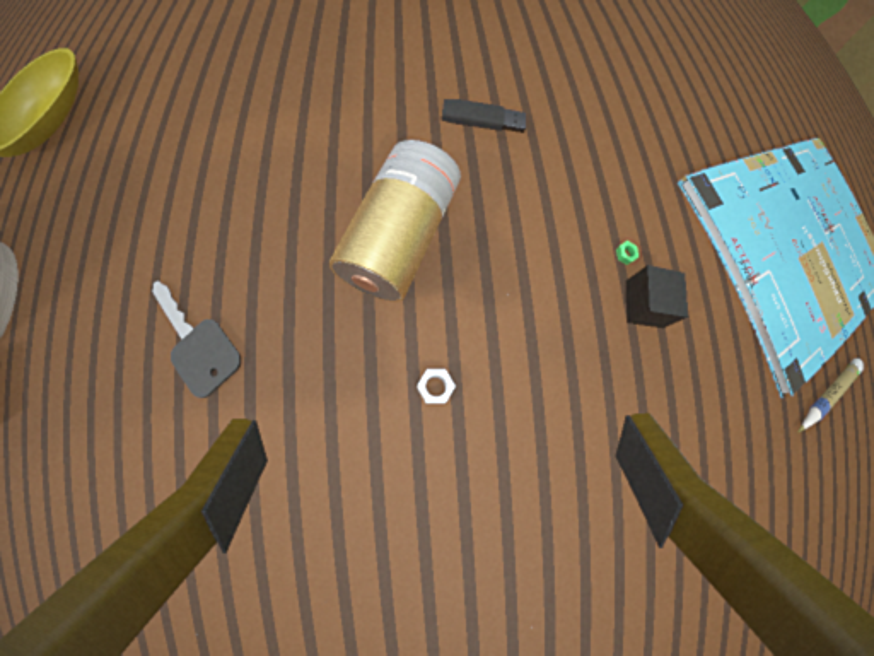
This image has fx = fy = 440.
How far sideways must you move the gripper to be aligned with the book seen at (789, 251) (inches)? Round it.
Right by 9 inches.

does the gripper need to shift left to line up with the nut seen at (623, 255)
Write 1 for yes and 0 for no.
0

From this vantage point, how far off is the nut seen at (446, 381) (inches)? Round it.
7 inches.

Give me the depth of the pen seen at (832, 393). [inches] Round it.
7 inches.

lateral delta fingertips to the pen seen at (832, 393)
[inches] Round it.
Right by 10 inches.

